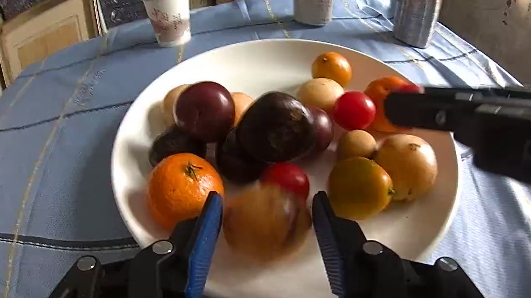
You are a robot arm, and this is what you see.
**To widen the gap between the dark fruit at (204, 108) and the red tomato at (353, 110), which way in the picture should the dark fruit at (204, 108) be slid, right or left?**
left

**Were the wrist camera rolled upside down about its lens axis, would the red tomato at (353, 110) show up to the left or right of the dark fruit at (204, 108)?**
left

**In a NumPy image array indexed as img[row, col] with row 0 at the top, is the row index of the red tomato at (353, 110) larger than that of the round tan fruit at (409, 160)?**
no

